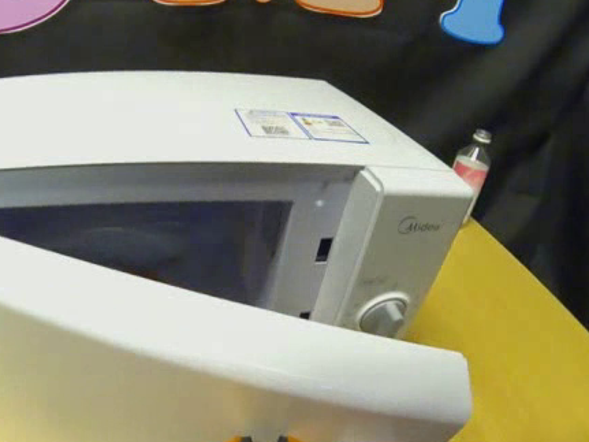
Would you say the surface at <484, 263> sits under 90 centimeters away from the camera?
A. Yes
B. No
A.

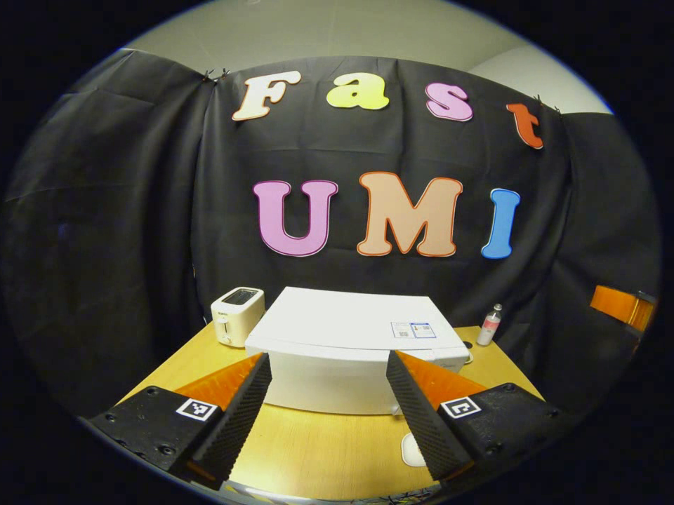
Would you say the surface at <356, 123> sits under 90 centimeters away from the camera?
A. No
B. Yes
B.

